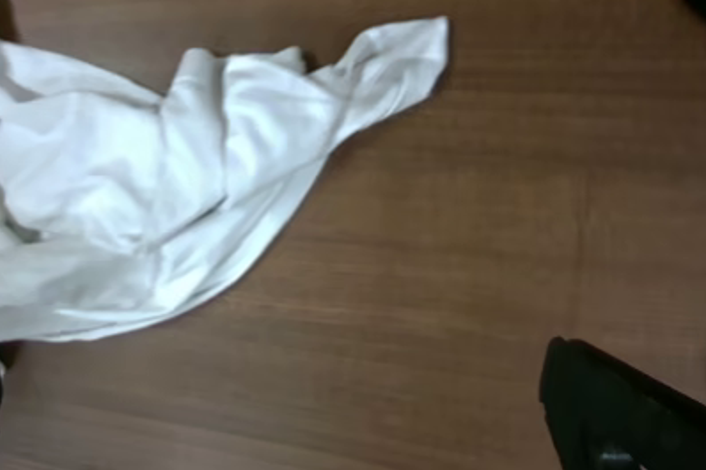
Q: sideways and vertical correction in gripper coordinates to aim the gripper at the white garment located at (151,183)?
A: left: 8.9 cm, down: 10.8 cm
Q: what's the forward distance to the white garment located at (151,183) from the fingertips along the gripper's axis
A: 27.1 cm
